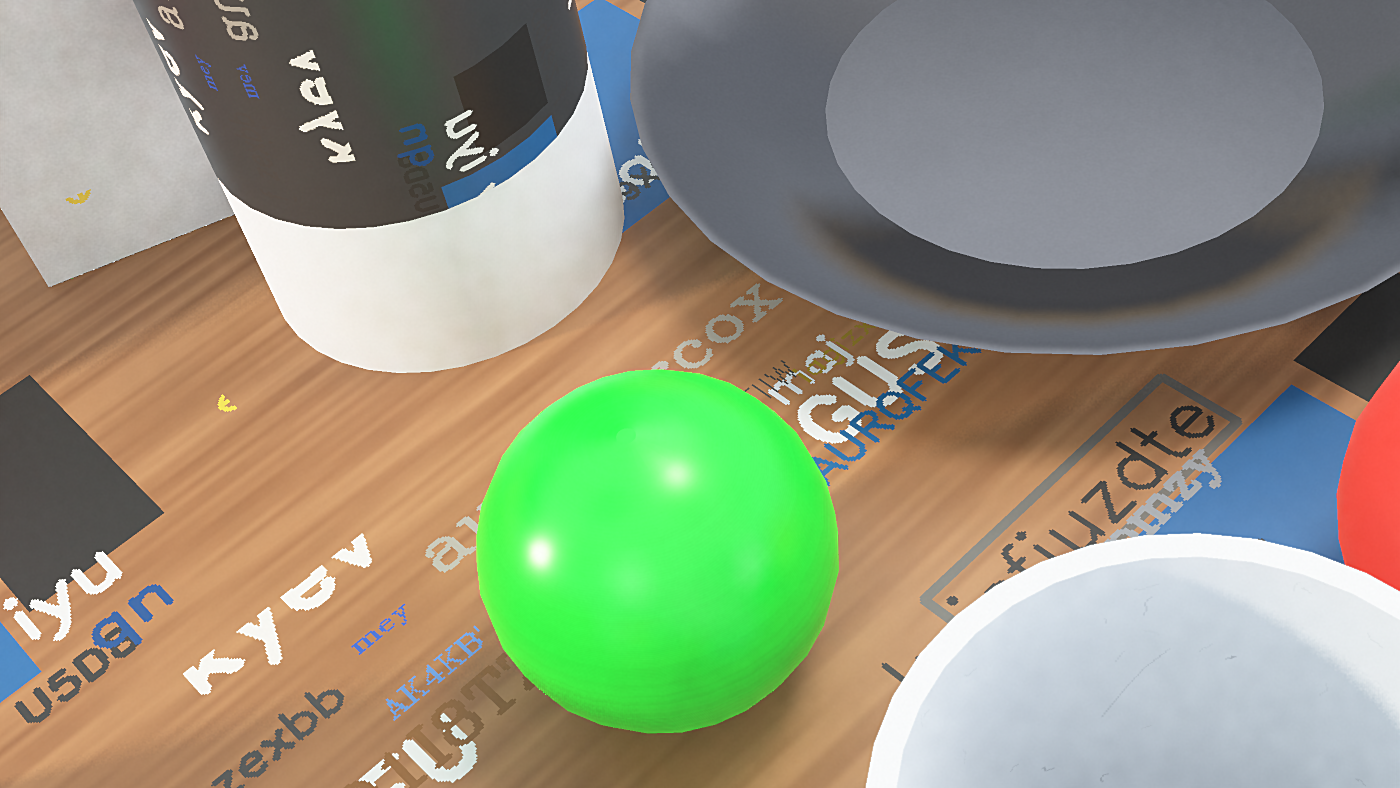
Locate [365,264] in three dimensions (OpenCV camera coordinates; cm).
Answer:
(-6.2, -2.4, 32.8)

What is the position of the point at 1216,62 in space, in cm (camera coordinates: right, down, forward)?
(10.8, -6.9, 36.9)

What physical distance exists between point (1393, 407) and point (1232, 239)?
88mm

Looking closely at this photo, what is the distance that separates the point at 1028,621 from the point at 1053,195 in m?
0.175

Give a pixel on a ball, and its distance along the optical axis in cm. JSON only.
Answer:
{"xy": [657, 551], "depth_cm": 25.0}

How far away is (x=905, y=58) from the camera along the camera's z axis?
1.262 feet

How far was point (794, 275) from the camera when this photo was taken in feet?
1.053

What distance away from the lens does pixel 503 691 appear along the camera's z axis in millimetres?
299

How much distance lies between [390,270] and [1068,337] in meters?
0.124

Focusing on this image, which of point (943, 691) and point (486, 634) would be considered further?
point (486, 634)

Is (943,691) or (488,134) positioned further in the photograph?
(488,134)

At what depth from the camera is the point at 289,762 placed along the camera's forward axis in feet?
0.971

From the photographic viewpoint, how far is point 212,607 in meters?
0.320

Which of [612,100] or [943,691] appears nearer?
[943,691]

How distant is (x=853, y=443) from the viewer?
0.323 metres

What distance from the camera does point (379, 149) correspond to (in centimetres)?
30.6

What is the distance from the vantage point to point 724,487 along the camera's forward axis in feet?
0.833

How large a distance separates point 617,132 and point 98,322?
0.386ft
